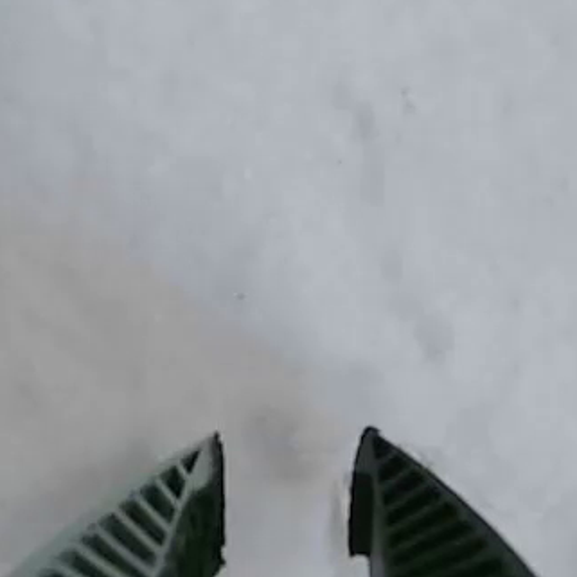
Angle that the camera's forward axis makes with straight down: 2°
